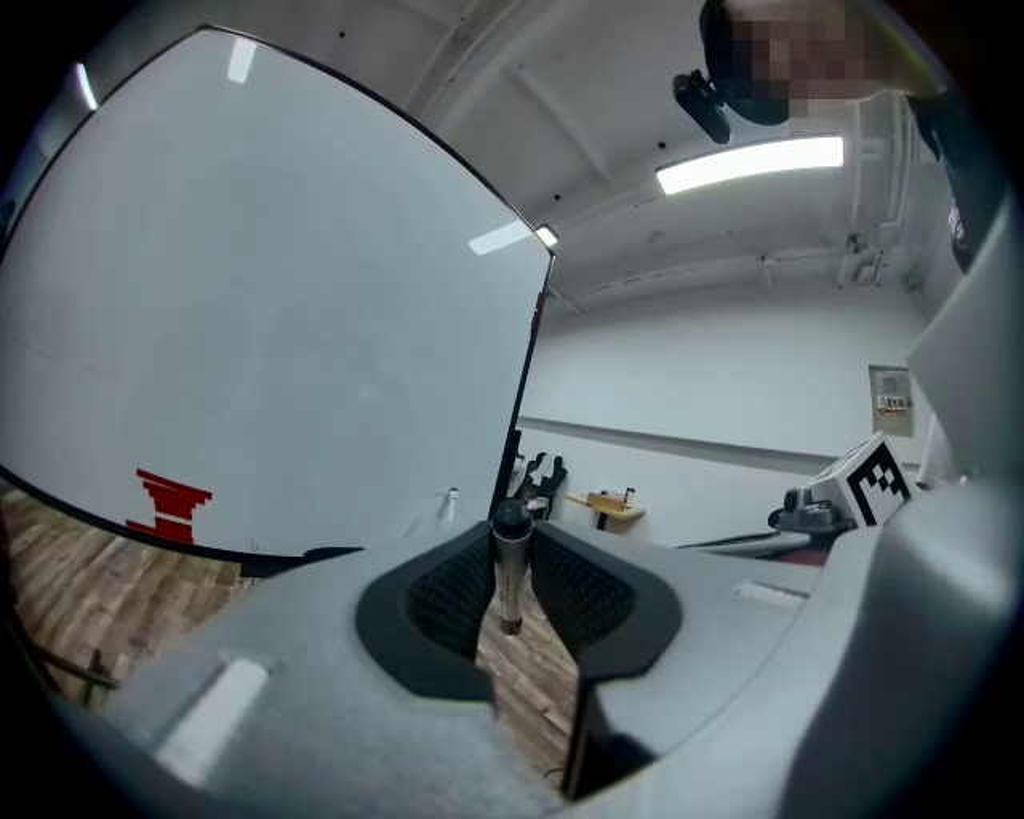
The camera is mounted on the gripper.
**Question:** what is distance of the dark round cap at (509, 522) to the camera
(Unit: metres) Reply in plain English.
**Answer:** The camera sees the dark round cap at (509, 522) at a depth of 0.098 metres.

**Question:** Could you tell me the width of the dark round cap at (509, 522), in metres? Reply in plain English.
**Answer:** The span of the dark round cap at (509, 522) from edge to edge is 0.018 metres.

